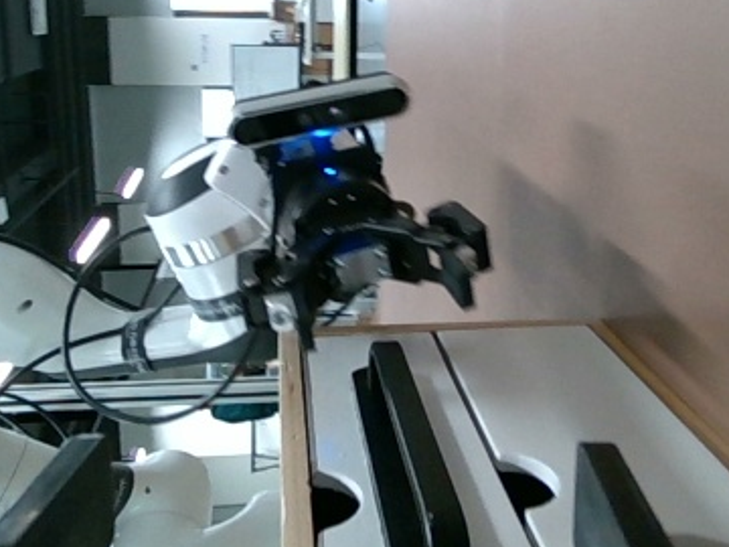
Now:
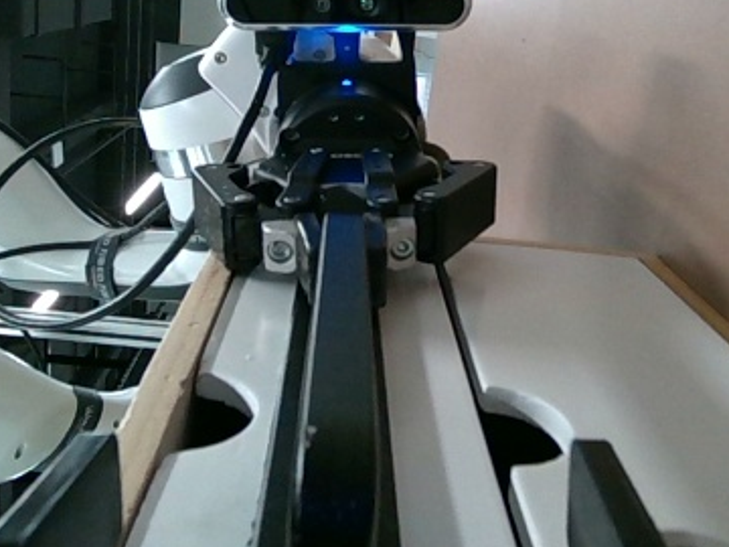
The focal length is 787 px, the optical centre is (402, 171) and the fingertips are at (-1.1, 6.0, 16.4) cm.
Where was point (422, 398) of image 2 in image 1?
[460, 466]
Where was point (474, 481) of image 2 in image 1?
[507, 523]
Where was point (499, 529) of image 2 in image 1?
out of view
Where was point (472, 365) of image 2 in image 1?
[484, 434]
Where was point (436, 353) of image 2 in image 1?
[456, 422]
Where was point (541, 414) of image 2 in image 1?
[537, 467]
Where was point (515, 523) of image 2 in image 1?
out of view
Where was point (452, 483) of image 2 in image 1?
[495, 526]
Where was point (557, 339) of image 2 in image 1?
[538, 405]
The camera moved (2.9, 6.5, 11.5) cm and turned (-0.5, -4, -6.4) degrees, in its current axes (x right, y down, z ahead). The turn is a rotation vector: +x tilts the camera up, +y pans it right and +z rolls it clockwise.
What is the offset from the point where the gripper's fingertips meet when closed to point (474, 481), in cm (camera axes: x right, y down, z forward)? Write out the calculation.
Match in image 1: (507, 523)
Lens distortion: too large to triangulate
Depth ≈ 18.1 cm
Right of the camera = (x − centre x) × depth ÷ focal length = (474 − 402) × 18.1 ÷ 787 = 1.7 cm
Down from the camera = (y − centre y) × depth ÷ focal length = (481 − 171) × 18.1 ÷ 787 = 7.1 cm
Offset = (right, down, depth) − fingertips = (1.7, 7.1, 18.1) − (-1.1, 6.0, 16.4) = (2.8, 1.1, 1.7) cm
Would the fingertips close on that exact spot? no
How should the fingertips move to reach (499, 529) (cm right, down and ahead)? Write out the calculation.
Match in image 1: out of view, so can't triangulate
Depth ≈ 16.6 cm
Right of the camera = (x − centre x) × depth ÷ focal length = (499 − 402) × 16.6 ÷ 787 = 2.0 cm
Down from the camera = (y − centre y) × depth ÷ focal length = (529 − 171) × 16.6 ÷ 787 = 7.6 cm
Offset = (right, down, depth) − fingertips = (2.0, 7.6, 16.6) − (-1.1, 6.0, 16.4) = (3.1, 1.6, 0.2) cm
Would the fingertips close on that exact spot? maybe
